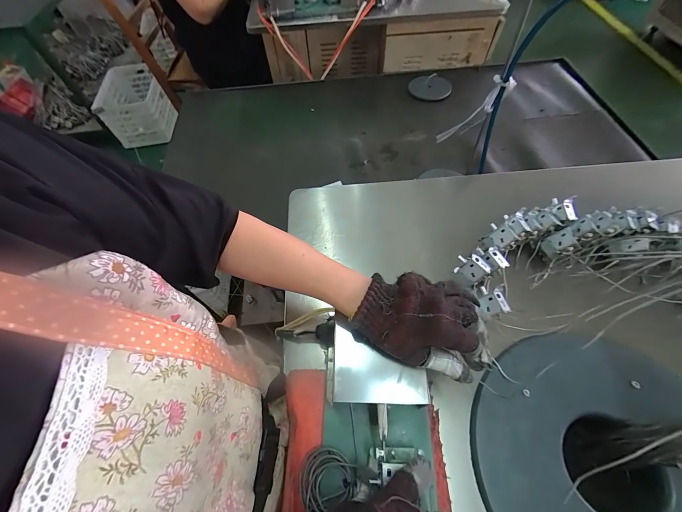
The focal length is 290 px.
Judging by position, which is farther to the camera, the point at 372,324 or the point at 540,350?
the point at 540,350

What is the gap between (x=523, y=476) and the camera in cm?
34.7

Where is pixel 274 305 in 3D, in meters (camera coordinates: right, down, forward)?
(-0.283, 0.209, 1.224)

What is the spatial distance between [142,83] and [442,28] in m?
1.87

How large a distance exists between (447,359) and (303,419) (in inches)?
8.43

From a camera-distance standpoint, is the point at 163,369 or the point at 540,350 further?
the point at 540,350

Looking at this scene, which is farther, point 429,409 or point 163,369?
point 429,409

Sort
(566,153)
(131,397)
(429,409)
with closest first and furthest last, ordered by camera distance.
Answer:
(131,397), (429,409), (566,153)

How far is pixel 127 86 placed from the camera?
6.088ft

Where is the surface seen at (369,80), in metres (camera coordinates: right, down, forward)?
(0.112, -0.681, 1.122)

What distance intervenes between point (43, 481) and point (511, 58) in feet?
2.37

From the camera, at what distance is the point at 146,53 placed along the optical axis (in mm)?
1269

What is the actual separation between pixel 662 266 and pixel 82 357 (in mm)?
714

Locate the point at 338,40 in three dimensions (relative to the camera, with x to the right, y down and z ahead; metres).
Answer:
(-0.008, -0.809, 1.084)

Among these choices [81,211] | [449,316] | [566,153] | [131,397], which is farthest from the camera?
[566,153]

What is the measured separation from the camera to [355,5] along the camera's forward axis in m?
0.97

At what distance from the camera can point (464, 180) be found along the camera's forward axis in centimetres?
61.6

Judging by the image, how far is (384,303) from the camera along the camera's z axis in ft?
1.05

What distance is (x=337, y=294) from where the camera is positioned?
0.33 m

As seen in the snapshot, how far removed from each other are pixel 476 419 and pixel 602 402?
0.546 ft

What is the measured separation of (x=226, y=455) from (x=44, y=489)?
0.391 ft

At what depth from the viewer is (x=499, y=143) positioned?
0.93 meters

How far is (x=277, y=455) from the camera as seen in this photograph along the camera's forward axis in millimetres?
317
